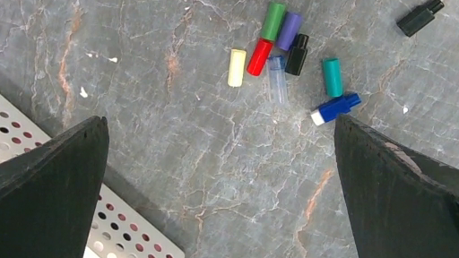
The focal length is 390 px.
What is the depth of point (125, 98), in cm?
36.4
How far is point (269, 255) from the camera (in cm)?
36.7
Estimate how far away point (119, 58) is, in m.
0.357
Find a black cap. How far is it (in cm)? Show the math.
Position in the image: (296, 55)
Edges: (290, 74), (304, 34)
Size in pixels = sqrt((304 - 290)^2 + (74 - 34)^2) = 42 px
Physical size ≈ 3.4 cm
Depth = focal length * physical size / size in pixels = 390 * 3.4 / 42 = 31.6 cm
